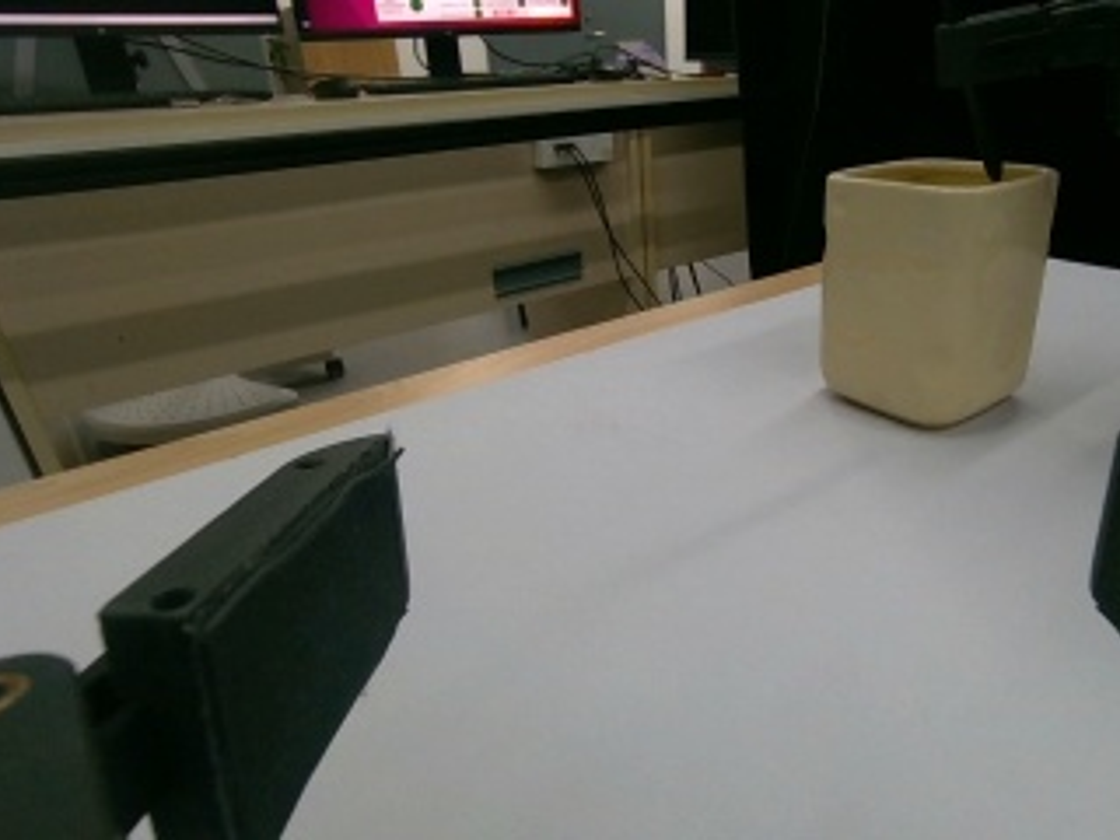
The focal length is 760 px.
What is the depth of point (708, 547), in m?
0.277
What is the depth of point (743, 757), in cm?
19.2
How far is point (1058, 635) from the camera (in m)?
0.227
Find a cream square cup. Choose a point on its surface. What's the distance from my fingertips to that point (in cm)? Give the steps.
Where the fingertips would meet: pixel (731, 470), depth ≈ 11.4 cm
Cream square cup: pixel (936, 288), depth ≈ 31.7 cm
Ahead = object depth - fingertip depth = 31.7 - 11.4 = 20.3 cm
Right of the fingertips ≈ 10.3 cm
Down from the fingertips ≈ -6.2 cm
Distance = √(ahead² + right² + down²) = √(20.3² + 10.3² + (-6.2)²) = 23.6 cm
